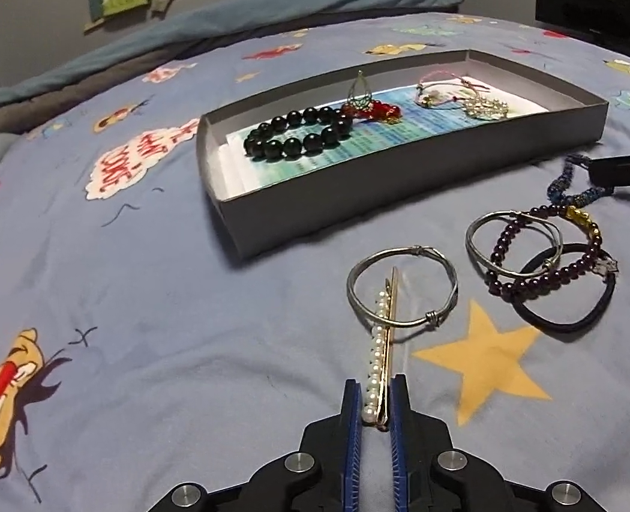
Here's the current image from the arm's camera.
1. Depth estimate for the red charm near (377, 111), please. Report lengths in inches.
11.6 inches.
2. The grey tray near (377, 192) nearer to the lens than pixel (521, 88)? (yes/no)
Yes.
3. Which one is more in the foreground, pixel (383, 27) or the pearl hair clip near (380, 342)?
The pearl hair clip near (380, 342).
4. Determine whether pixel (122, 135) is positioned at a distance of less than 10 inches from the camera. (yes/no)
No.
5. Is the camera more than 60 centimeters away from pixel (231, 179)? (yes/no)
No.
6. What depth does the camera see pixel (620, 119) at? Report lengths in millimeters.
251 millimeters.
